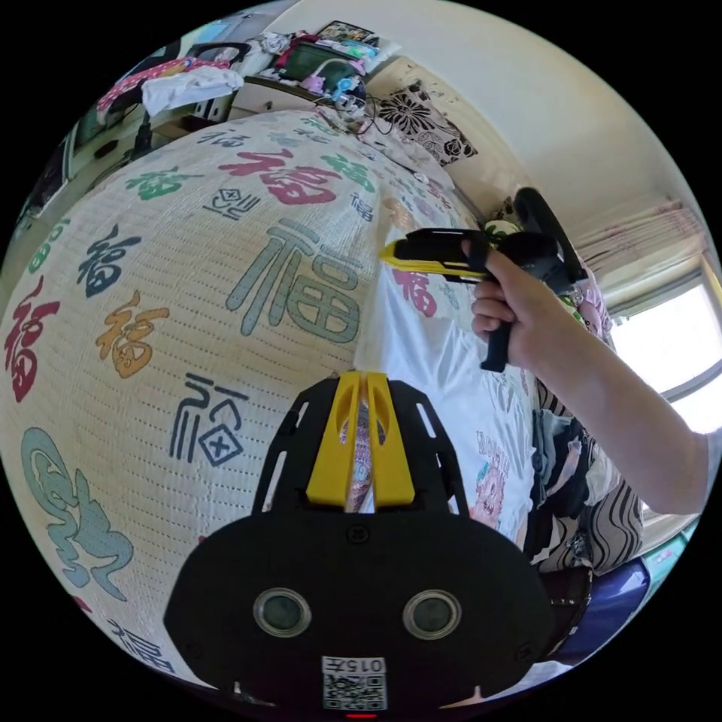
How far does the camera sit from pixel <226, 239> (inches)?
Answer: approximately 6.2 in
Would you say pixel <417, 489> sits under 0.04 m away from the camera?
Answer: no
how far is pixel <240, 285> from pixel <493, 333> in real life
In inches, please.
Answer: approximately 9.1 in
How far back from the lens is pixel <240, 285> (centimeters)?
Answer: approximately 15.9 cm
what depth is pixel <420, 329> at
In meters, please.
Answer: approximately 0.302 m
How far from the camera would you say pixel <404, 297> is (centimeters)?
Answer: approximately 30.1 cm
